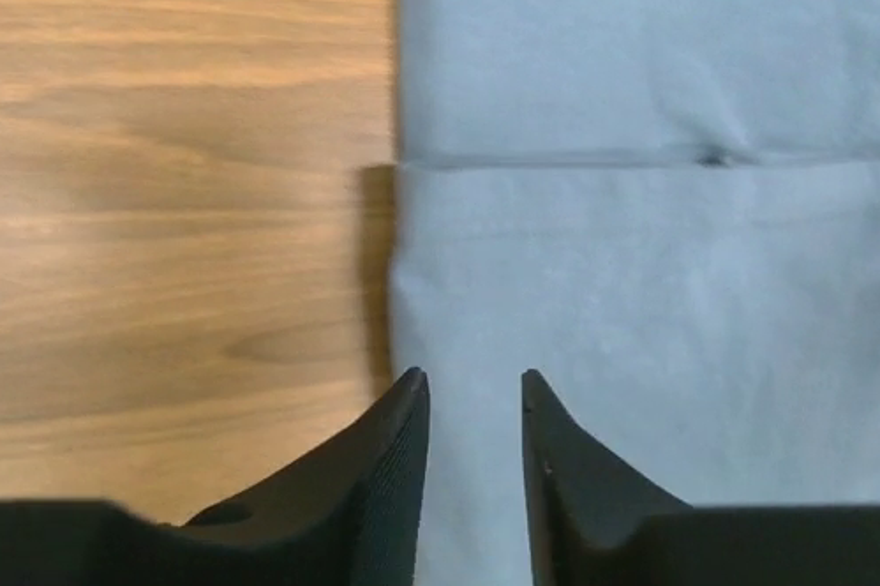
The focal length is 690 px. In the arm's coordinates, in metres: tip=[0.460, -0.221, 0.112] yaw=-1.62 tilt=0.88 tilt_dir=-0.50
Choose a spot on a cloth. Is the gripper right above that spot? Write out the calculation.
Cloth: at (669, 66)
Spot straight below the gripper: (351, 327)
Offset right in the picture ~ 0.129 m
Offset up in the picture ~ 0.096 m
Picture right, in the arm's axes = (cos(yaw), sin(yaw)) = (cos(-1.62), sin(-1.62)) = (-0.049, -0.999)
Picture up, in the arm's axes = (-sin(yaw), cos(yaw)) = (0.999, -0.049)
Move = offset right * picture right + offset up * picture up = 0.129 * (-0.049, -0.999) + 0.096 * (0.999, -0.049) = (0.090, -0.134) m
Target = tip + move = (0.460, -0.221) + (0.090, -0.134) = (0.550, -0.355) m
Length of the move = sqrt(0.090**2 + (-0.134)**2) = 0.161 m
Lined up (within 0.02 m)? 0.161 >= 0.02, so no
